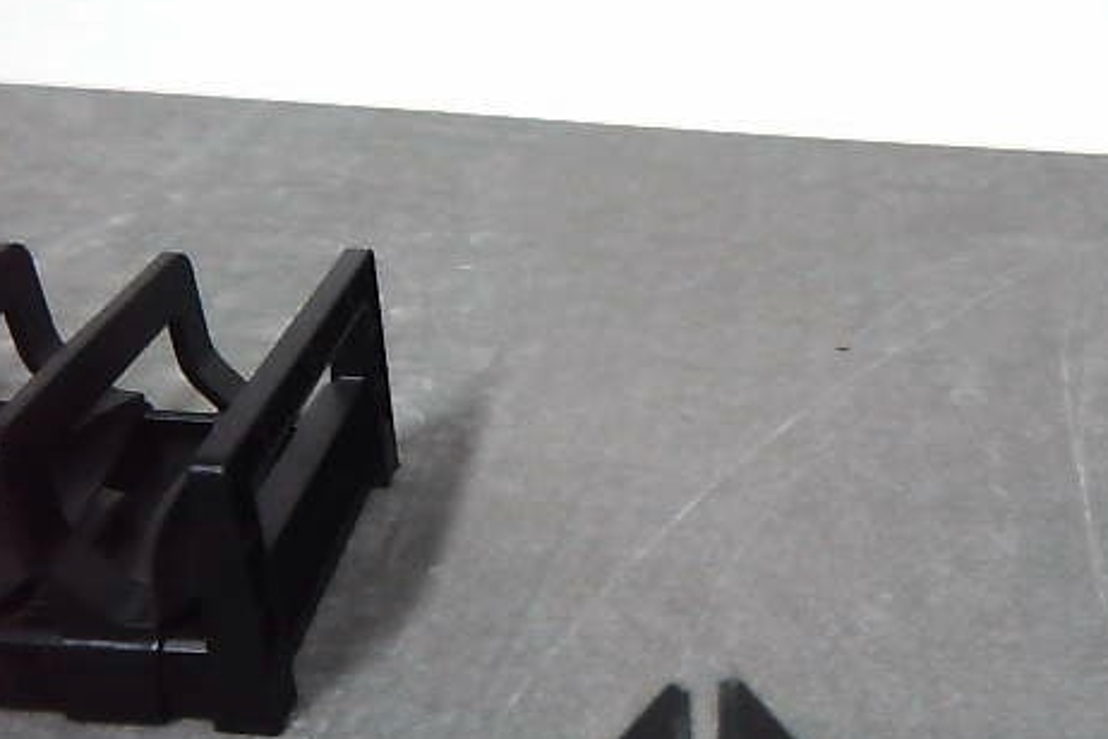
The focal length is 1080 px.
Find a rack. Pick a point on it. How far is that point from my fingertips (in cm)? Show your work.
Where the fingertips would meet: pixel (708, 719), depth: about 12.3 cm
Rack: pixel (142, 500), depth: about 31.0 cm
Ahead = object depth - fingertip depth = 31.0 - 12.3 = 18.7 cm
Right of the fingertips: about -16.0 cm
Down from the fingertips: about -1.8 cm
Distance = sqrt(ahead^2 + right^2 + down^2) = sqrt(18.7^2 + (-16.0)^2 + (-1.8)^2) = 24.7 cm
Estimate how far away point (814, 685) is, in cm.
29.1
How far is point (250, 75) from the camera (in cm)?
68.3
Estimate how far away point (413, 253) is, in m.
0.506
